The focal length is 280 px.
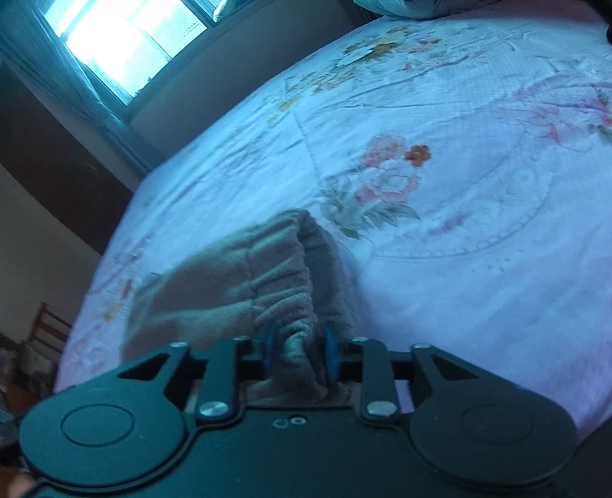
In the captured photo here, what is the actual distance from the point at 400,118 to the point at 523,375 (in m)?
0.324

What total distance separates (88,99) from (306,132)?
1.777m

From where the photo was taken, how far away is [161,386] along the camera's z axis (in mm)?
61

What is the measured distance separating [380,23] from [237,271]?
1.214 meters

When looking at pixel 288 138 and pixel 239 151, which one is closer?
pixel 288 138

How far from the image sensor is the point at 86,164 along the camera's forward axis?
64.86 inches

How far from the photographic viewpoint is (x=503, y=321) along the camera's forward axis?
134 millimetres

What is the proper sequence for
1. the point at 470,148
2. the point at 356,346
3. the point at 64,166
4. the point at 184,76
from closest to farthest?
1. the point at 356,346
2. the point at 470,148
3. the point at 184,76
4. the point at 64,166

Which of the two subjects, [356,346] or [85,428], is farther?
[356,346]

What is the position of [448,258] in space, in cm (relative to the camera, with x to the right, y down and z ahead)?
(10.6, -0.1, 18.3)

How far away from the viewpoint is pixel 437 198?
21.8cm

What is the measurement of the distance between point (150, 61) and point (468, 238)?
220.0 centimetres

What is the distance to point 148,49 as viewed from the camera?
1.368 metres

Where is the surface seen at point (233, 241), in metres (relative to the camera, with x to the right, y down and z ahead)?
(-0.049, -0.014, 0.209)

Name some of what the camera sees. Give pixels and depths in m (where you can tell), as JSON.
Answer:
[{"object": "flowered sheet", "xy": [440, 230], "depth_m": 0.199}, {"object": "bright window", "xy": [115, 43]}, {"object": "pants", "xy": [245, 284], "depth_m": 0.180}]

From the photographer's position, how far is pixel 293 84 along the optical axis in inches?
29.95

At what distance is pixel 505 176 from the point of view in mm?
184

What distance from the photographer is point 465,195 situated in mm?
201
